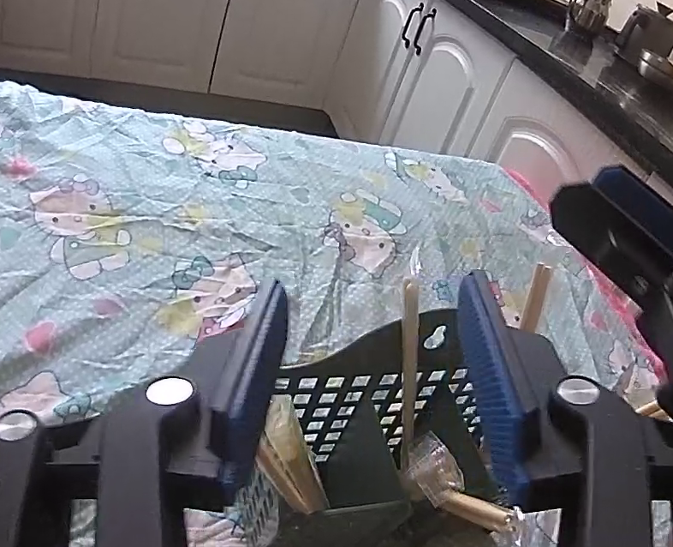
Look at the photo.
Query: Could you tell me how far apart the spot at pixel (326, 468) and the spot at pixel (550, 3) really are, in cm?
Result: 132.3 cm
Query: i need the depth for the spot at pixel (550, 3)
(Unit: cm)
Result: 117.7 cm
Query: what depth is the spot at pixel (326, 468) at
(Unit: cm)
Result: 29.9 cm
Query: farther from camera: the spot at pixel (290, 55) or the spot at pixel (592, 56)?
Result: the spot at pixel (290, 55)
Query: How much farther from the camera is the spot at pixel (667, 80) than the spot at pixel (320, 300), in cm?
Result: 40.8 cm
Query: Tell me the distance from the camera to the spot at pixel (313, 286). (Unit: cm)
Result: 47.1 cm
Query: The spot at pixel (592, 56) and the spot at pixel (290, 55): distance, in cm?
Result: 101.9 cm
